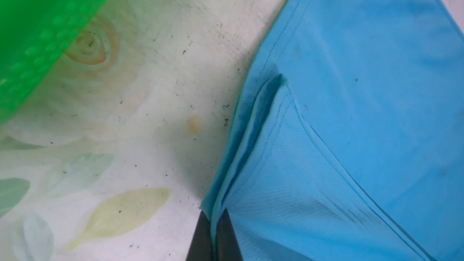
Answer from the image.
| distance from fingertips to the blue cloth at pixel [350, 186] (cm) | 13.3 |
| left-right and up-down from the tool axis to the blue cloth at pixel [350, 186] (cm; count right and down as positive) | (11.7, 3.5) |
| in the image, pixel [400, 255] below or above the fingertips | below |
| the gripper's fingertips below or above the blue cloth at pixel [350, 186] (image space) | below |
